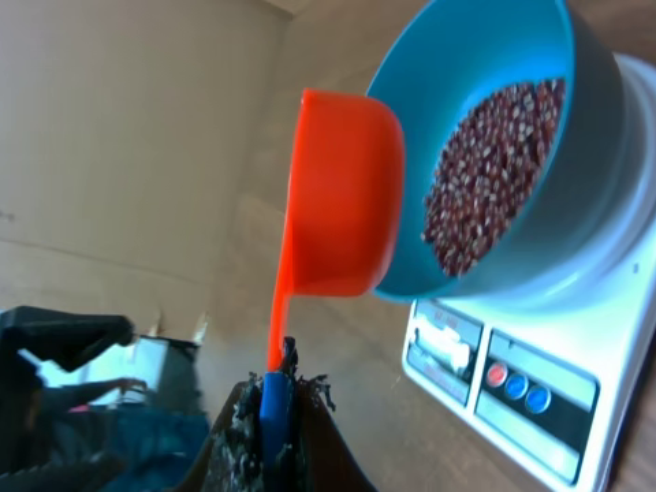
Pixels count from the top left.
The range offset of the point at [279, 81] beyond the point at [38, 433] is 24.1 in.
Subtracting the depth of the point at [636, 309] from that of the point at [334, 357] gives 10.3 in.
How much farther the point at [368, 463] is than the point at [436, 198] from the camera: 3.1 in.
In this image, the depth of the point at [86, 33] is roughly 31.6 in.
Going straight from the point at [436, 198] to the point at [38, 433] covers 12.2 in.
